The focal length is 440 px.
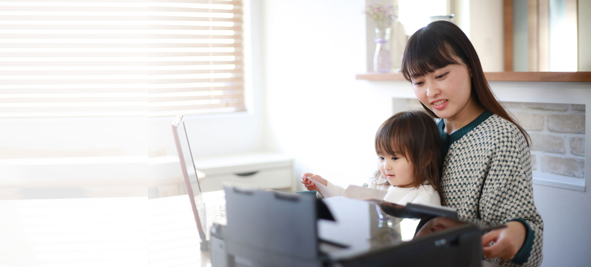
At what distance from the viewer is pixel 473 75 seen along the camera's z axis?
1.03 m

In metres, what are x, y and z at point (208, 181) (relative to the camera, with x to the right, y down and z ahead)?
(-0.51, 0.28, 2.60)

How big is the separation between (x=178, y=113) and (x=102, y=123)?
1.62ft

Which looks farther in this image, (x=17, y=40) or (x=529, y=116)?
(x=17, y=40)

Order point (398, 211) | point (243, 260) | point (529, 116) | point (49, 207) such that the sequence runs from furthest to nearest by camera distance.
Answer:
1. point (49, 207)
2. point (529, 116)
3. point (398, 211)
4. point (243, 260)

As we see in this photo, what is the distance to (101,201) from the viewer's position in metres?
3.66

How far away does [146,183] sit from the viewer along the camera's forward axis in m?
3.84

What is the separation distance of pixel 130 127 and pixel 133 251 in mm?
930

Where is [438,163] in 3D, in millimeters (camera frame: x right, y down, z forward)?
(337, 71, 1047)

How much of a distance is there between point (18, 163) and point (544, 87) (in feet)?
11.4

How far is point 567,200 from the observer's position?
136 cm

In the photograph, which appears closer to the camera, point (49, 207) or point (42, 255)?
point (42, 255)

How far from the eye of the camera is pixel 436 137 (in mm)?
1062

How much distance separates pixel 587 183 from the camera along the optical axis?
1271 millimetres

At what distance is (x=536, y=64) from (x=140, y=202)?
304 cm

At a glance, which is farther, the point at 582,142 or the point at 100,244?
the point at 100,244

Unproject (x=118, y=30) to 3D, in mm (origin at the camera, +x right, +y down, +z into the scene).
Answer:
(-1162, -675, 2910)

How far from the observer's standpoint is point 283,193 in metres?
0.43

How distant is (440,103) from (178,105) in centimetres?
221

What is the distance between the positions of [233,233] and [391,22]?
5.79ft

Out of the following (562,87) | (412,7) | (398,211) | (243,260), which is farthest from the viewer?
(412,7)

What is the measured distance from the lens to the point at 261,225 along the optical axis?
0.46m

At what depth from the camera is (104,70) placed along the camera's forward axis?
299cm
